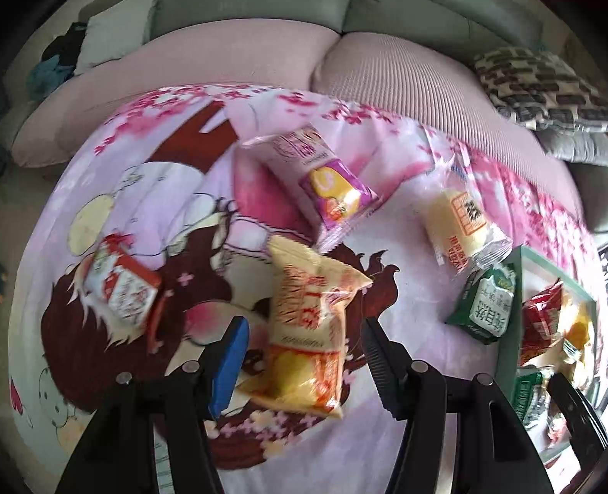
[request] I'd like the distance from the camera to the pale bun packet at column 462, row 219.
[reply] 13.7 centimeters.
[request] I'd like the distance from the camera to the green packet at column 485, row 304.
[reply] 13.3 centimeters.
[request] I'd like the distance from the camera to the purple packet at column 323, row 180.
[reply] 14.9 centimeters.
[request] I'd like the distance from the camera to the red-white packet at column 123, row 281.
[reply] 12.1 centimeters.
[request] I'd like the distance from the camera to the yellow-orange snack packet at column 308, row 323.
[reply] 11.2 centimeters.
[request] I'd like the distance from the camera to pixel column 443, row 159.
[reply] 21.9 centimeters.
